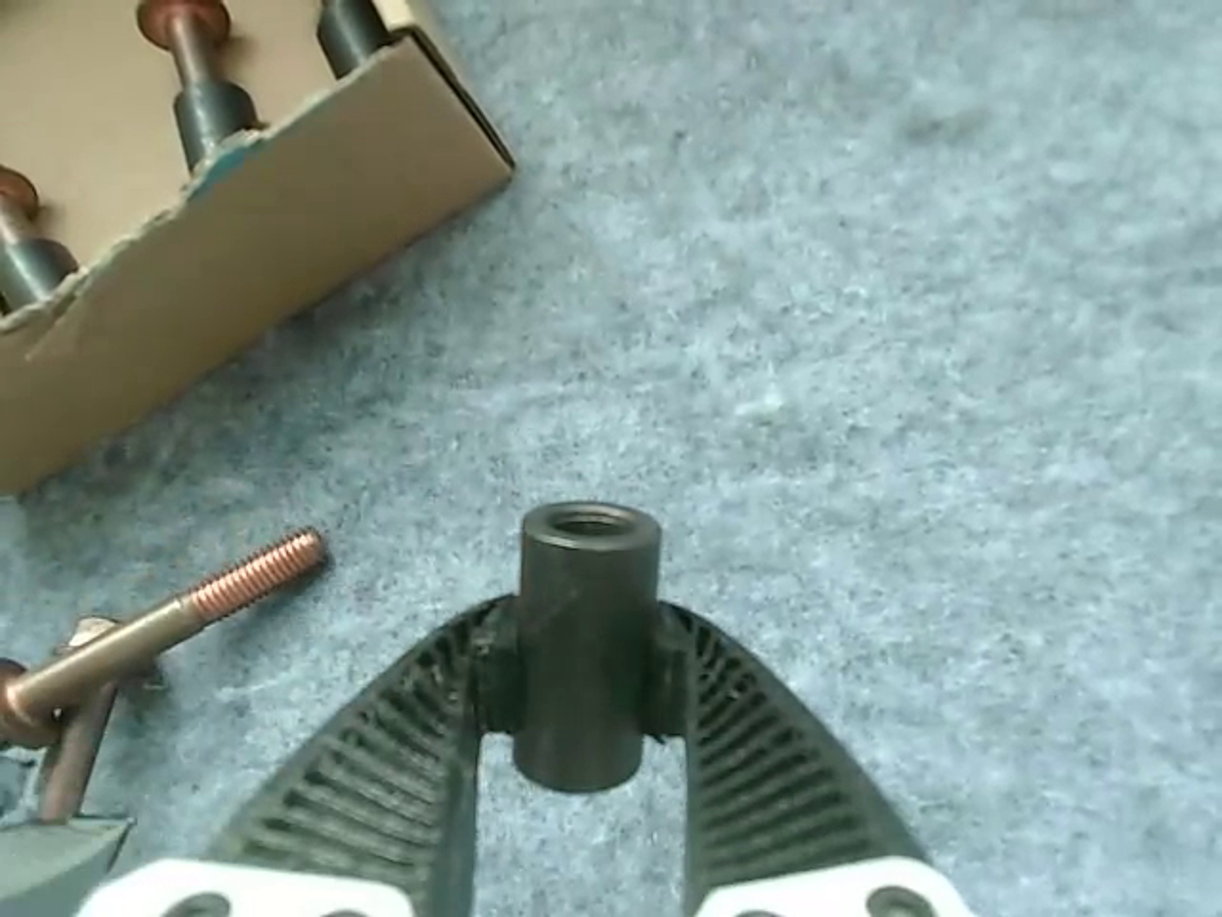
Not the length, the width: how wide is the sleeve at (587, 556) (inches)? 0.7 inches
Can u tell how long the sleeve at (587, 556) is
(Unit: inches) 1.5 inches
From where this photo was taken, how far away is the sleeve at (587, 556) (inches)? 4.2 inches
